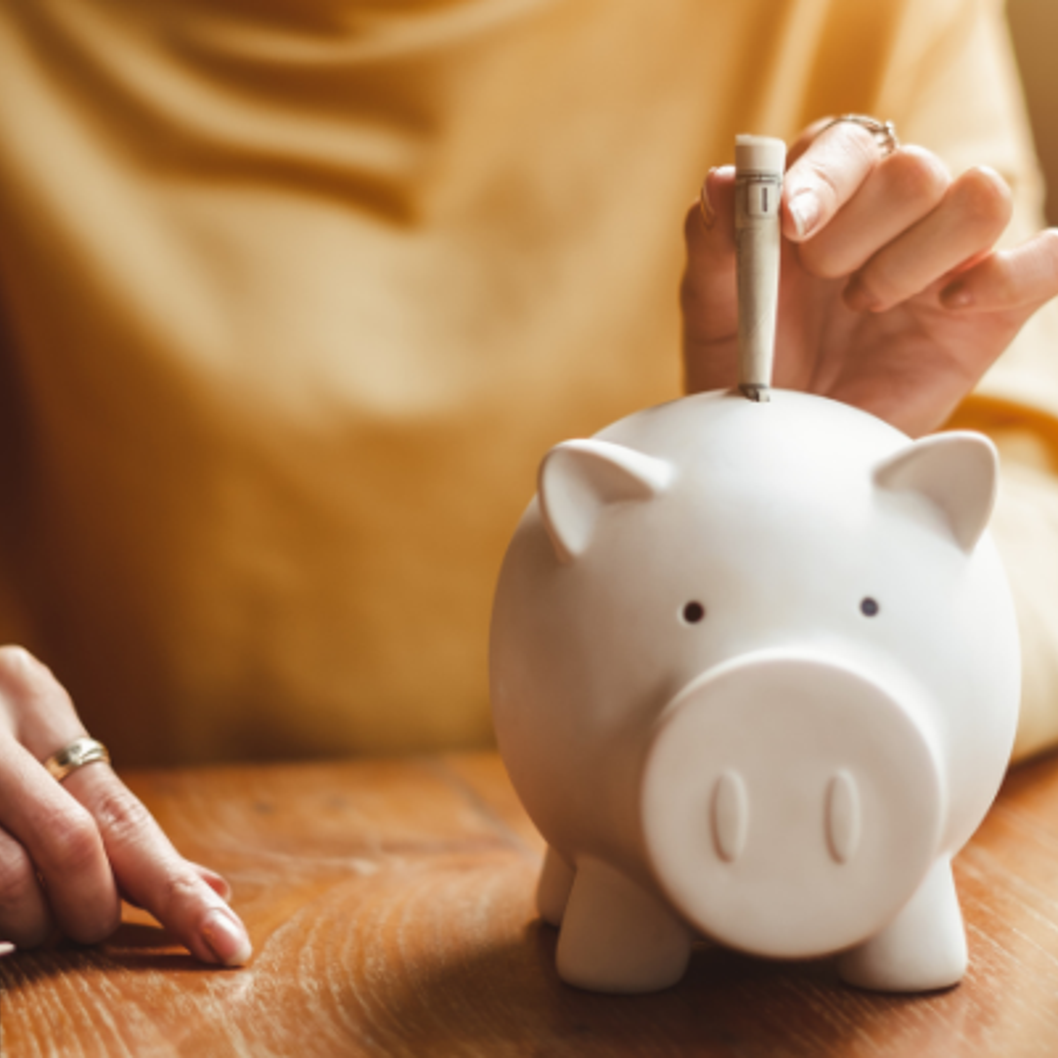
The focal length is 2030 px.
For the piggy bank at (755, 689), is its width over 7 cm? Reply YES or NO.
YES.
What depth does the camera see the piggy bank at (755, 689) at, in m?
The depth is 0.451 m.
